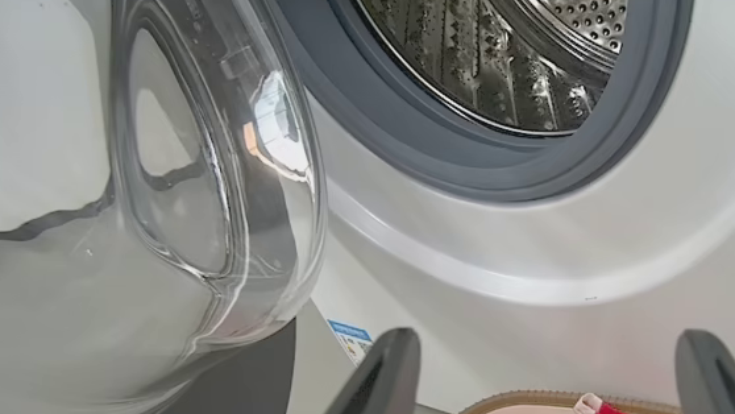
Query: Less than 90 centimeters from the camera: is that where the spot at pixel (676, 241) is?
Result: Yes
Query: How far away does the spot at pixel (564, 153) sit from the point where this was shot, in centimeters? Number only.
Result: 38.0
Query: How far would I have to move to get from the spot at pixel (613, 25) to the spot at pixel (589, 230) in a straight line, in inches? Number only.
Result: 13.3
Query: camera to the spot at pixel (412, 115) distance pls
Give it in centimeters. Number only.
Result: 50.6
